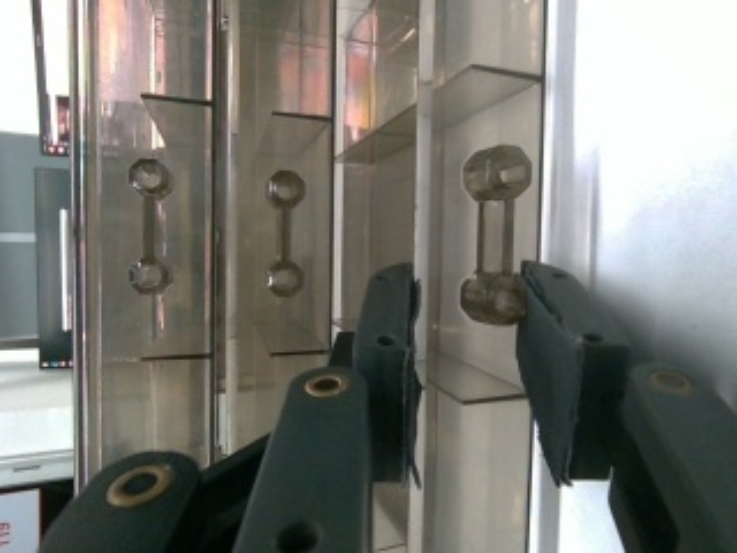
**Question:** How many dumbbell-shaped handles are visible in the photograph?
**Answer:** There are three dumbbell-shaped handles visible.

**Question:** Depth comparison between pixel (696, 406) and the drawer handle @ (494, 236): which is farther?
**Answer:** the drawer handle @ (494, 236)

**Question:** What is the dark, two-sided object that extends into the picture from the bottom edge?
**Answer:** A robotic gripper

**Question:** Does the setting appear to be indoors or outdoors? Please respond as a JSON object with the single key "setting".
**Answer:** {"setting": "indoors"}

